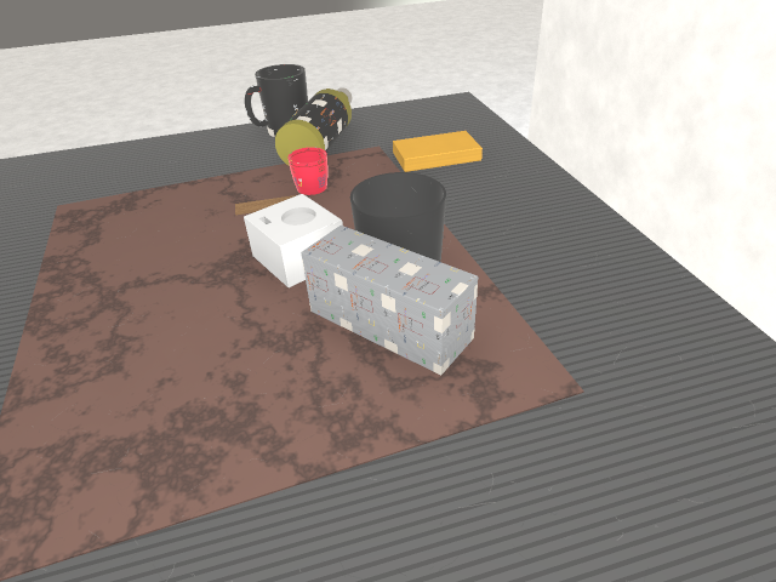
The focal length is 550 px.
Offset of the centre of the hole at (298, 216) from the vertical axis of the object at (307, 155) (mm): 160 millimetres
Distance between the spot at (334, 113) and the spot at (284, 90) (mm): 92 millimetres
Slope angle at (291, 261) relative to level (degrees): 90 deg
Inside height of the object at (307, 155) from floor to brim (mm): 41 millimetres
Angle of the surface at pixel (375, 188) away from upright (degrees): 2 deg
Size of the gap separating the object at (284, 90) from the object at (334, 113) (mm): 6 millimetres
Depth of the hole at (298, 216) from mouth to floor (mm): 7 millimetres
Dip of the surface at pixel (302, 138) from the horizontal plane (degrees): 90 deg
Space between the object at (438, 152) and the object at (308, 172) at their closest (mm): 106 millimetres
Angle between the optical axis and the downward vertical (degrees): 52 deg
